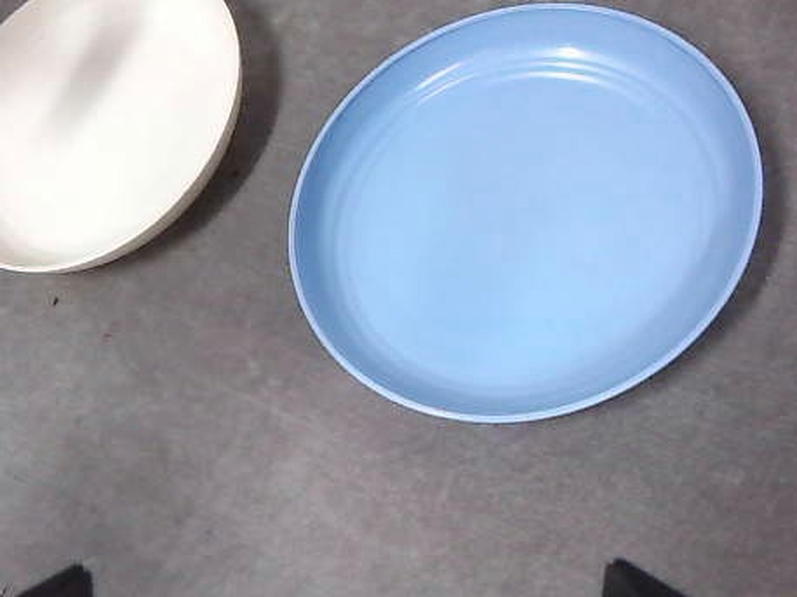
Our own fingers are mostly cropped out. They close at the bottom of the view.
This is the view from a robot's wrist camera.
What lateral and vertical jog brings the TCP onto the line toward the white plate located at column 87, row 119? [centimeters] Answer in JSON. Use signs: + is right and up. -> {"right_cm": -15.4, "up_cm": 5.8}
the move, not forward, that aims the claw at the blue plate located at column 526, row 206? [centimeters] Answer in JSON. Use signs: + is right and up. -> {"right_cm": 8.2, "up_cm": 2.4}
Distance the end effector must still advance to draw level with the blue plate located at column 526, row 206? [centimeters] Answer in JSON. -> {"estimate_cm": 26.5}
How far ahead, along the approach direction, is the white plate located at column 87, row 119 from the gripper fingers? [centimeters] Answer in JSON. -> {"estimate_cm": 39.0}
